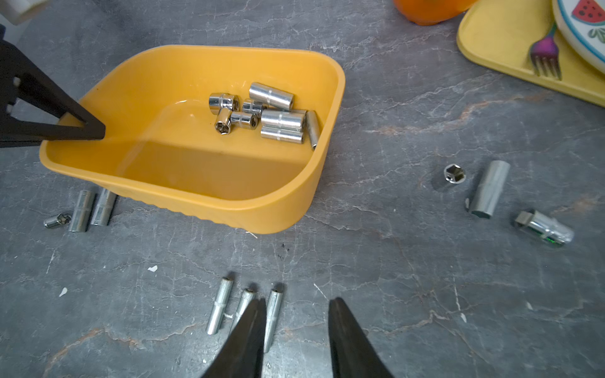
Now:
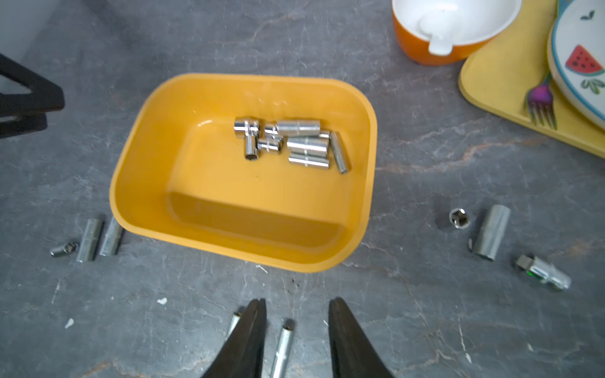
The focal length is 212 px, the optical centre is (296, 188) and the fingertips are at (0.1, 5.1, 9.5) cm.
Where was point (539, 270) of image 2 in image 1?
[539, 224]
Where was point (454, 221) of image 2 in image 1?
[450, 179]
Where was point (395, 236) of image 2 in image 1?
[388, 198]
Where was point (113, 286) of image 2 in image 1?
[105, 255]
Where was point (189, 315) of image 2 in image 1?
[179, 281]
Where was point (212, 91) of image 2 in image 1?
[190, 64]
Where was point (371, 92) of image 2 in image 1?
[365, 55]
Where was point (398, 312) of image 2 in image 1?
[390, 273]
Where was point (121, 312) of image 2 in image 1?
[113, 280]
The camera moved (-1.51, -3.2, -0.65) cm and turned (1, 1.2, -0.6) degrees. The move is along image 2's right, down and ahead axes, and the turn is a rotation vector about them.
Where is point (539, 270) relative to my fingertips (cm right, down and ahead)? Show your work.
Same point in image 1: (539, 224)
Lens distortion: small, but non-square pixels can throw off triangulation
Depth ≈ 17.4 cm
Right of the camera ≈ 20.1 cm
Down from the camera ≈ 6.3 cm
Offset = (right, down, depth) - fingertips = (20.1, 6.3, 17.4) - (0.1, 5.1, 9.5) = (20.0, 1.2, 7.9) cm
Between the fingers? no
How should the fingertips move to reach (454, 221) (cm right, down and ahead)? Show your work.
Same point in image 1: (450, 179)
Lens distortion: small
With the camera's turn undone = (450, 179) rotated by (-1, -1.2, 0.6) degrees = (443, 184)
Parallax in y = 184 - 221 = -37 px
Pixels from centre = 184 - 188 = -4 px
Depth = (focal length · move down - pixels from centre · move ahead) / parallax = (212 · (-3.2) - (-4) · (-0.65)) / (-37) = (-678.4 - 2.6) / (-37) = -681 / (-37) = 18.4 cm
Right of the camera ≈ 13.8 cm
Down from the camera ≈ 2.7 cm
Offset = (right, down, depth) - fingertips = (13.8, 2.7, 18.4) - (0.1, 5.1, 9.5) = (13.7, -2.4, 8.9) cm
Between the fingers? no
